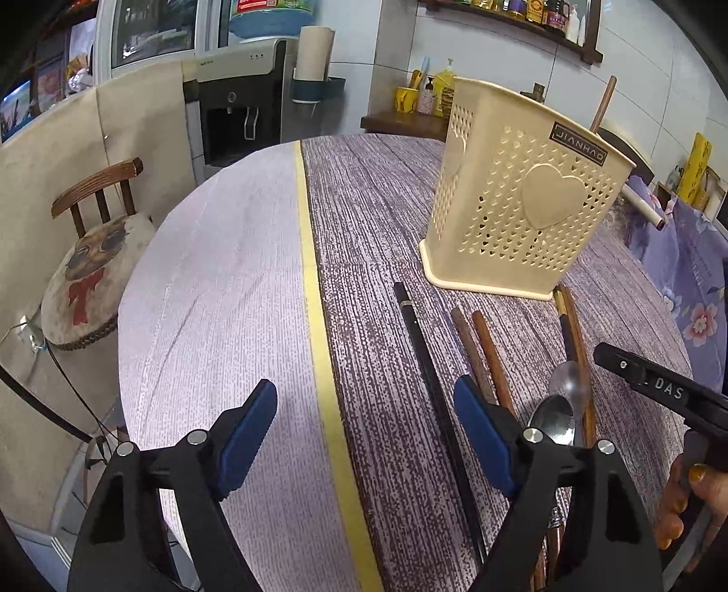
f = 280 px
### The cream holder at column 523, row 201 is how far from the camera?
Somewhere near 15.1 cm.

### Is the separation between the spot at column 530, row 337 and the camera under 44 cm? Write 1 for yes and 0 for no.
1

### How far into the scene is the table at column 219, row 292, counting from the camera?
Its depth is about 18.5 cm.

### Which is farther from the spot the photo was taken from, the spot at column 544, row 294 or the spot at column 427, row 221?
I'd go with the spot at column 427, row 221.

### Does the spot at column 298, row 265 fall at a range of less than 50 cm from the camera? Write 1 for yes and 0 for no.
1

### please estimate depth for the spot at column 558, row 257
18.7 cm.

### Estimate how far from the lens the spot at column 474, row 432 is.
Somewhere near 8.8 cm.

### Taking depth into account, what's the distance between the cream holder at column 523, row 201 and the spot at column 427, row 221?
It comes to 13.7 cm.

